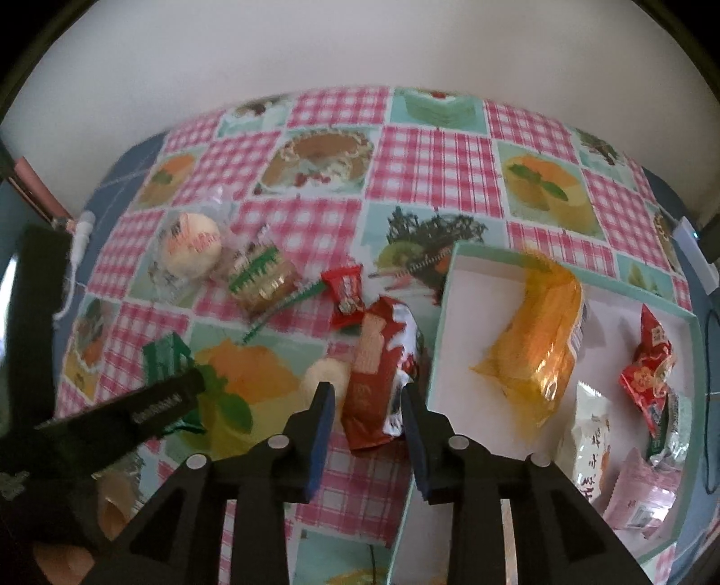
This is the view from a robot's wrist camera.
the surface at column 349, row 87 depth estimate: 28 cm
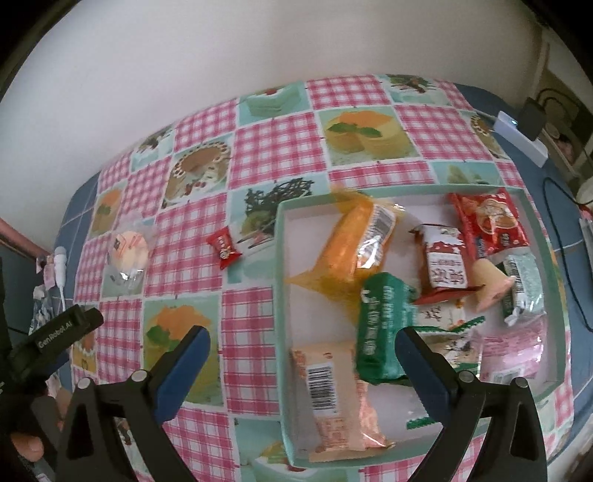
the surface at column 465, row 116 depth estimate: 24 cm
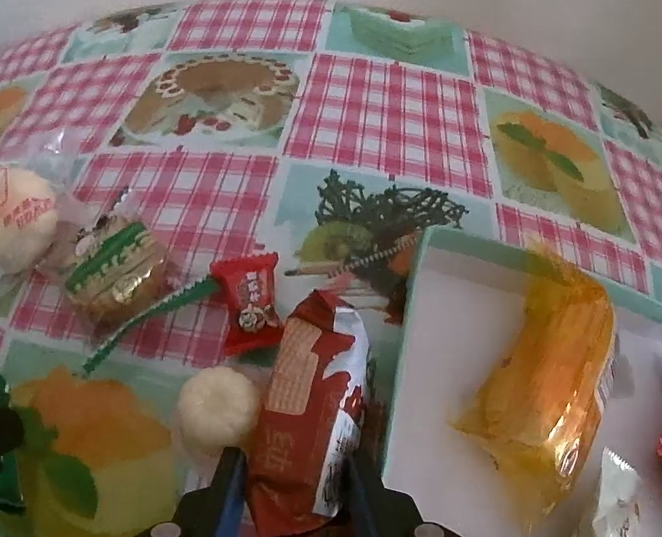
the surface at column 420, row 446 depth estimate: 14 cm
